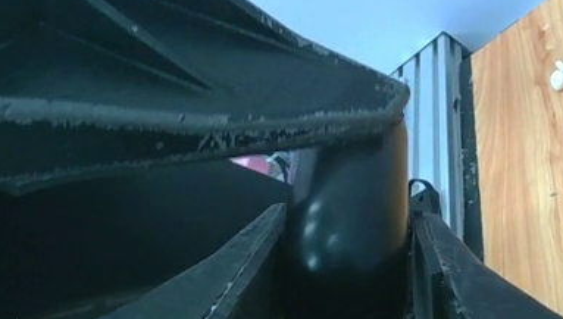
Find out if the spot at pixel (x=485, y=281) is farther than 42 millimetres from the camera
Yes.

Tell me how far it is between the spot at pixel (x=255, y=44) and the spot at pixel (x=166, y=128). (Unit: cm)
3.4 centimetres.

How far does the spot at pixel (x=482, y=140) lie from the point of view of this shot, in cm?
55.7 centimetres.

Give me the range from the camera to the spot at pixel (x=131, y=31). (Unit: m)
0.127 metres.

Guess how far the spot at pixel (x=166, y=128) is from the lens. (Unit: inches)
4.5 inches.

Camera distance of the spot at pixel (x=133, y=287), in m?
0.145 metres.

